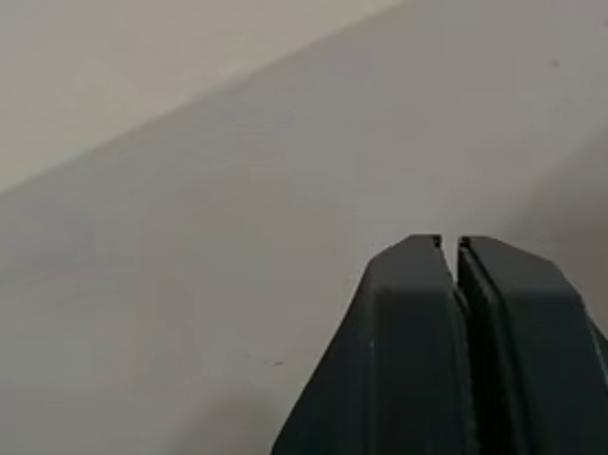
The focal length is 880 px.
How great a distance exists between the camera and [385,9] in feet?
1.09

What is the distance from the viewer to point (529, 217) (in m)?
0.23

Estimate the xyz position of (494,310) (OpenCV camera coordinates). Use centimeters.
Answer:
(1.7, 0.7, 7.5)

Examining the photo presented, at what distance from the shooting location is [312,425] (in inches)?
2.66

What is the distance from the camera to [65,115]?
0.851 feet

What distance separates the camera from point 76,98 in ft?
0.88

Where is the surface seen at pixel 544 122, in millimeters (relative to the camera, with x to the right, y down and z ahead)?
(78, -34, 275)

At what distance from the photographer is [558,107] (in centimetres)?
28.3

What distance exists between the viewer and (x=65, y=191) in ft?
0.76

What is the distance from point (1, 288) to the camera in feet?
0.66

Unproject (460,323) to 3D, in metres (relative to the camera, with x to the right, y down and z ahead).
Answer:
(0.014, 0.008, 0.075)

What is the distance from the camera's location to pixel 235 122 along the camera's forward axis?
0.26 m
